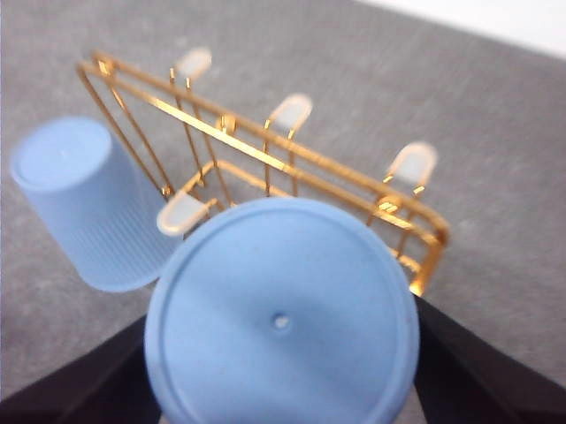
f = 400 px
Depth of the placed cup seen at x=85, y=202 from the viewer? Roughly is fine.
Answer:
9 in
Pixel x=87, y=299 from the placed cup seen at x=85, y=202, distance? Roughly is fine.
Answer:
6 in
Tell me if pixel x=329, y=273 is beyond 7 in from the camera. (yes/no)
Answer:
no
